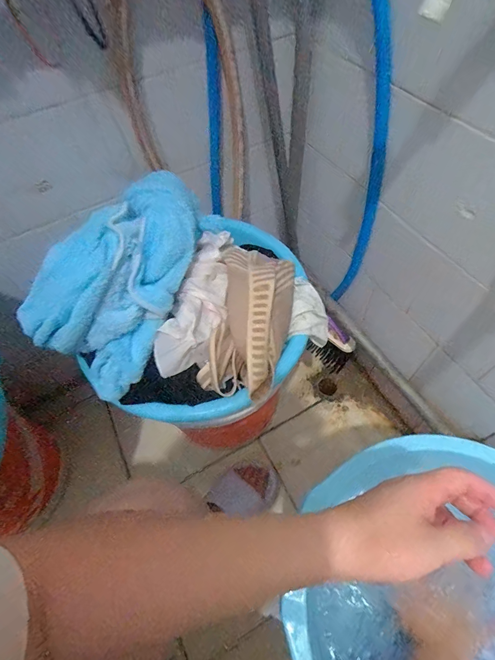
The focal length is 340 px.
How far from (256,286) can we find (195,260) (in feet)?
0.276

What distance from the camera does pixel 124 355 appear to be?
387 mm

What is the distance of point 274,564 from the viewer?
0.221 m

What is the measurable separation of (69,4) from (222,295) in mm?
305

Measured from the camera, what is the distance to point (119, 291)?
0.361 m

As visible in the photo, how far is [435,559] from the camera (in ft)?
0.687

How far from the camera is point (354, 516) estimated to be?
0.739 ft

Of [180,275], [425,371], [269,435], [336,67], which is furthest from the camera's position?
[269,435]

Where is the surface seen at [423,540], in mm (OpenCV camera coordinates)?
(111, 133, 214)

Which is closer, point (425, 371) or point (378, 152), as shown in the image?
point (378, 152)

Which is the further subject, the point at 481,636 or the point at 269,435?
the point at 269,435

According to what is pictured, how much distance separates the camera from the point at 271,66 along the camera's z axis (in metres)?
0.515

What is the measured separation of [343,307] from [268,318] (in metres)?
0.384

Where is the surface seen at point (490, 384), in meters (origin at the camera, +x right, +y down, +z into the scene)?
(0.353, 0.078, 0.492)

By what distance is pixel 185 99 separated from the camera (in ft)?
1.851

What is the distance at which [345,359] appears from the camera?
852 millimetres

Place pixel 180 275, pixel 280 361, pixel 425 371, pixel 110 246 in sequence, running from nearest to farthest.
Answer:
pixel 110 246, pixel 180 275, pixel 280 361, pixel 425 371

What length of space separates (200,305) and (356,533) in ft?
0.923

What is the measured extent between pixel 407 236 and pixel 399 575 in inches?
17.92

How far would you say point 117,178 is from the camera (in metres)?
0.541

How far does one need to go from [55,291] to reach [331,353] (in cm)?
66.9

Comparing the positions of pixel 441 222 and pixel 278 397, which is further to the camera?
pixel 278 397

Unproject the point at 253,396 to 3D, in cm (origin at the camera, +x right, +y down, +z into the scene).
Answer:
(0.7, 7.7, 39.6)
